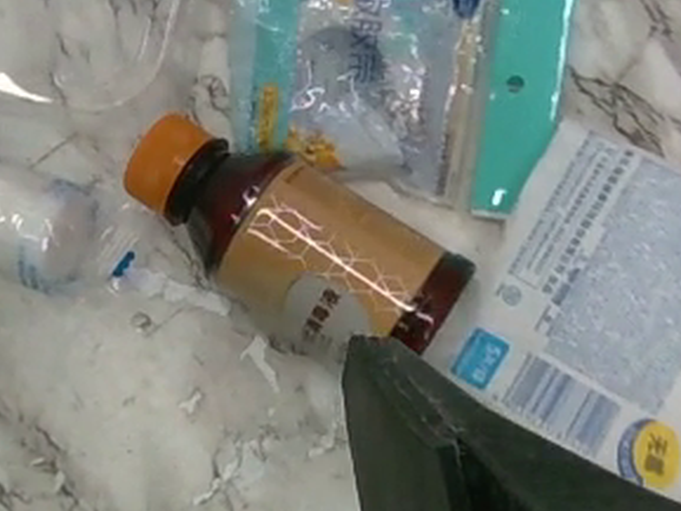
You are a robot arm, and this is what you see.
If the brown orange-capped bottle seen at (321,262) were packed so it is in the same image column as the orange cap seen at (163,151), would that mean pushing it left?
yes
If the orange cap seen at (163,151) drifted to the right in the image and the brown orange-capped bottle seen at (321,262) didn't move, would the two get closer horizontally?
yes
